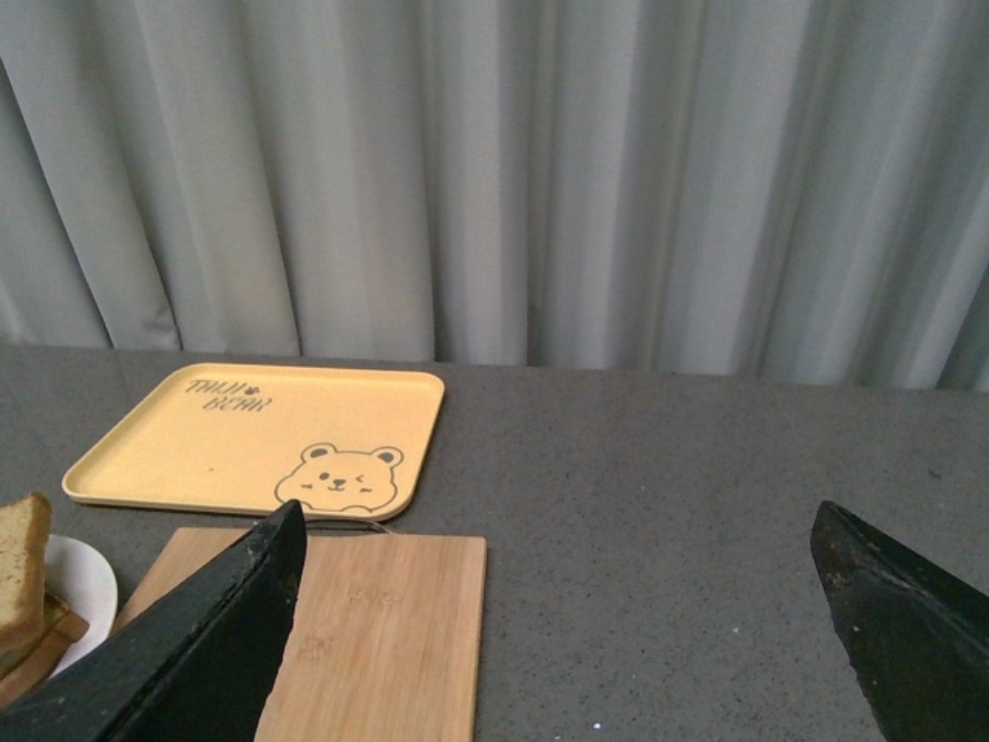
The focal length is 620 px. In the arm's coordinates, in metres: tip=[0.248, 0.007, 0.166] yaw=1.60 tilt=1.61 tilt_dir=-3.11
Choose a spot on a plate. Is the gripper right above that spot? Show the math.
Plate: at (81, 578)
Spot straight below the gripper: below the image
Error right in the image: about -0.299 m
Error up in the image: about 0.225 m
Image right, in the arm's axes = (cos(yaw), sin(yaw)) = (cos(1.60), sin(1.60)) = (-0.029, 1.000)
Image up, in the arm's axes = (-sin(yaw), cos(yaw)) = (-1.000, -0.029)
Move = error right * image right + error up * image up = -0.299 * (-0.029, 1.000) + 0.225 * (-1.000, -0.029) = (-0.216, -0.306) m
Goal = tip + move = (0.248, 0.007) + (-0.216, -0.306) = (0.032, -0.299) m
Distance to move = sqrt((-0.216)^2 + (-0.306)^2) = 0.375 m
Lined up (within 0.02 m)? 0.375 >= 0.02, so no
